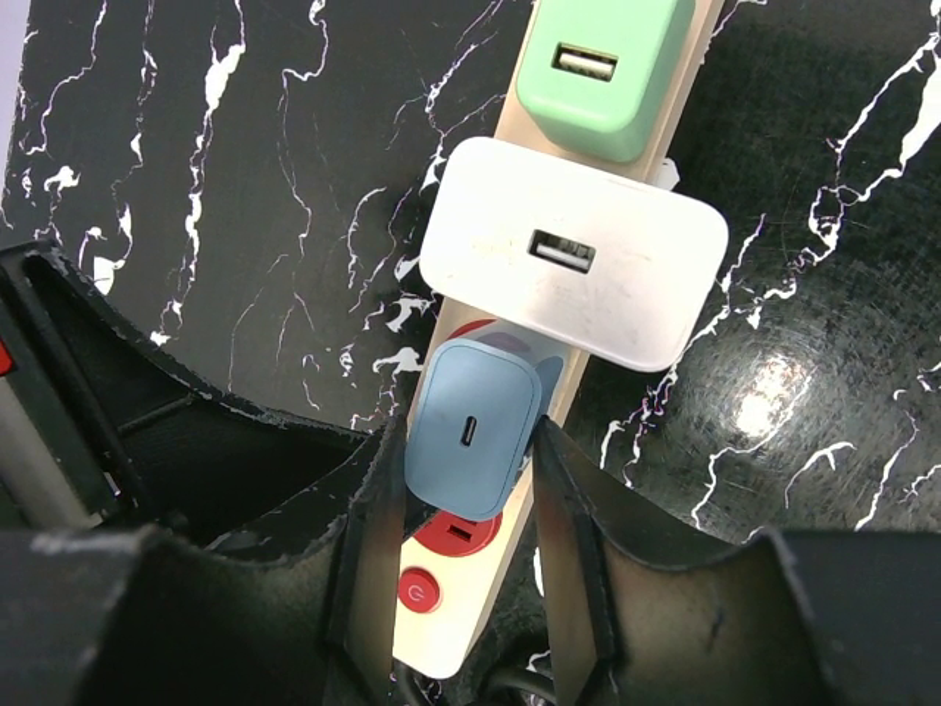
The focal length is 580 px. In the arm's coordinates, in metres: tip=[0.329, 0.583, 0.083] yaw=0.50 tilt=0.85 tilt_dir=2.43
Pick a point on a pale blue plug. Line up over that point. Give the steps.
Pale blue plug: at (471, 427)
Where the gripper would land: (469, 434)
Offset right in the image ≈ 0.006 m
Offset up in the image ≈ 0.005 m
Image right, in the arm's axes = (cos(yaw), sin(yaw)) = (cos(0.50), sin(0.50)) = (0.878, 0.479)
Image up, in the arm's axes = (-sin(yaw), cos(yaw)) = (-0.479, 0.878)
Move = offset right * image right + offset up * image up = 0.006 * (0.878, 0.479) + 0.005 * (-0.479, 0.878) = (0.003, 0.007) m
Target = tip + move = (0.329, 0.583) + (0.003, 0.007) = (0.332, 0.590) m
Length of the move = sqrt(0.003^2 + 0.007^2) = 0.008 m
Lined up already (within 0.02 m)? 0.008 < 0.02, so yes
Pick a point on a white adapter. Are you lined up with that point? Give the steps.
White adapter: at (574, 258)
Where the gripper would land: (469, 434)
Offset right in the image ≈ 0.033 m
Offset up in the image ≈ 0.041 m
Image right, in the arm's axes = (cos(yaw), sin(yaw)) = (cos(0.50), sin(0.50)) = (0.878, 0.479)
Image up, in the arm's axes = (-sin(yaw), cos(yaw)) = (-0.479, 0.878)
Move = offset right * image right + offset up * image up = 0.033 * (0.878, 0.479) + 0.041 * (-0.479, 0.878) = (0.009, 0.052) m
Target = tip + move = (0.329, 0.583) + (0.009, 0.052) = (0.338, 0.635) m
Length of the move = sqrt(0.009^2 + 0.052^2) = 0.053 m
Lined up (within 0.02 m)? 0.053 >= 0.02, so no
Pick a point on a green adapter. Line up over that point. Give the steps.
Green adapter: at (602, 66)
Where the gripper would land: (469, 434)
Offset right in the image ≈ 0.036 m
Offset up in the image ≈ 0.079 m
Image right, in the arm's axes = (cos(yaw), sin(yaw)) = (cos(0.50), sin(0.50)) = (0.878, 0.479)
Image up, in the arm's axes = (-sin(yaw), cos(yaw)) = (-0.479, 0.878)
Move = offset right * image right + offset up * image up = 0.036 * (0.878, 0.479) + 0.079 * (-0.479, 0.878) = (-0.006, 0.087) m
Target = tip + move = (0.329, 0.583) + (-0.006, 0.087) = (0.323, 0.670) m
Length of the move = sqrt((-0.006)^2 + 0.087^2) = 0.087 m
Lined up already (within 0.02 m)? 0.087 >= 0.02, so no
